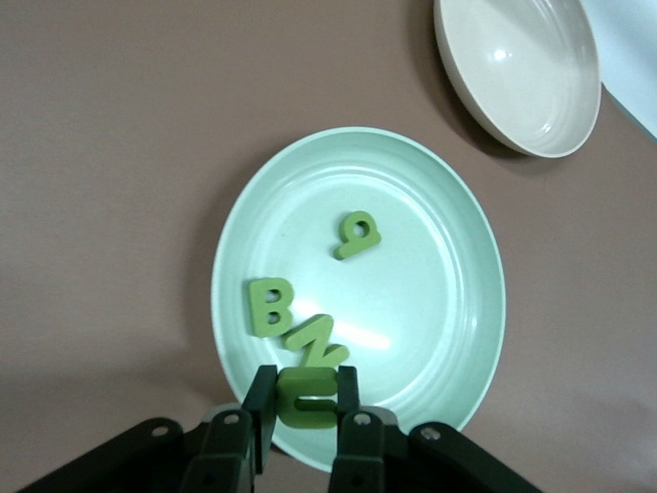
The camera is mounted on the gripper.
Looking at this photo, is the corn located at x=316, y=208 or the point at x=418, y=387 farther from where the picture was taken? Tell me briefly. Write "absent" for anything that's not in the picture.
absent
From the point at x=358, y=299, how far is the green letter located at x=306, y=404? Tell me briefly. Write "absent" for anything that's not in the picture.
Straight line: 10.1cm.
